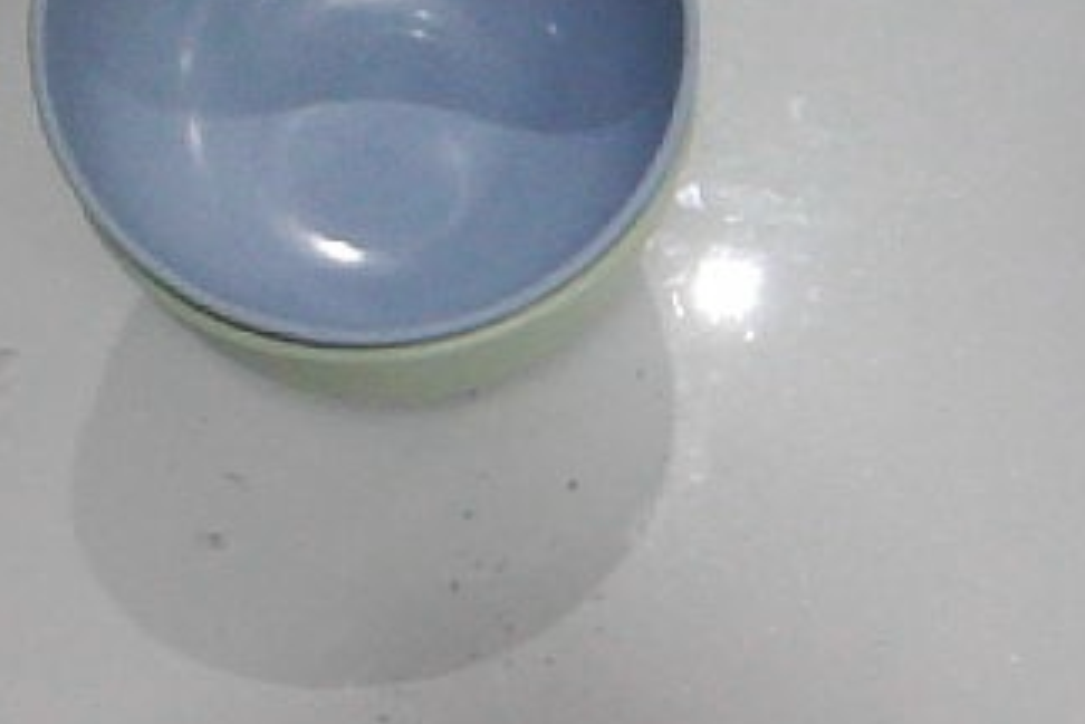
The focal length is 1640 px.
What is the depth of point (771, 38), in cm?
42.7
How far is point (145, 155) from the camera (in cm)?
36.6
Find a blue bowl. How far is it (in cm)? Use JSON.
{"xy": [363, 18], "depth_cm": 39.4}
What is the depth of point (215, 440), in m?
0.384
